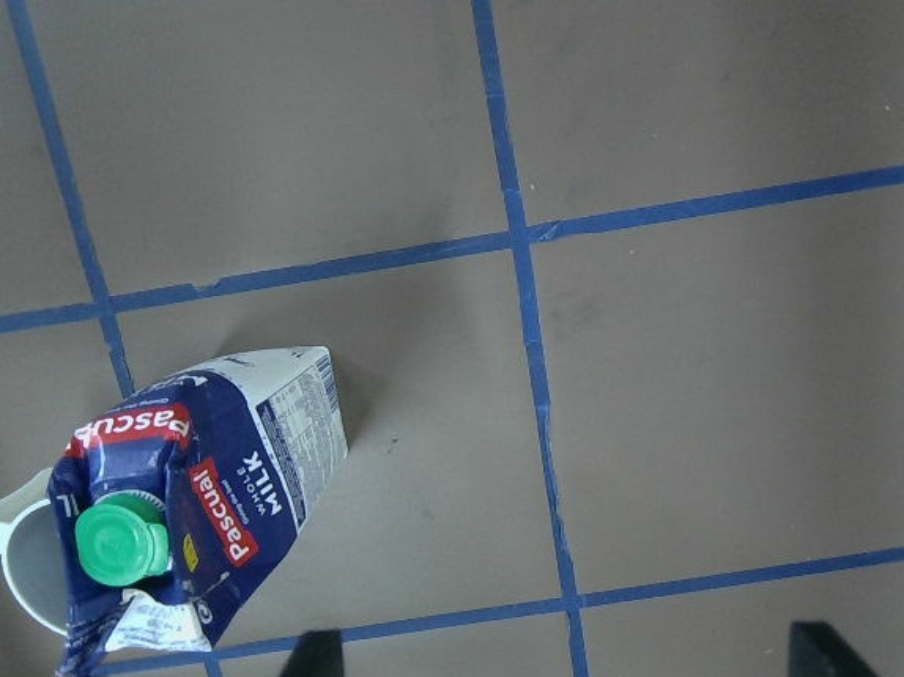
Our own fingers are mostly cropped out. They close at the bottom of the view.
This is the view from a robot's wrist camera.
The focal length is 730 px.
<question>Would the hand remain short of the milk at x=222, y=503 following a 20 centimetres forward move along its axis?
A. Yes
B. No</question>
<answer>B. No</answer>
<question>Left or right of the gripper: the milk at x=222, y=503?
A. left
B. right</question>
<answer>A. left</answer>
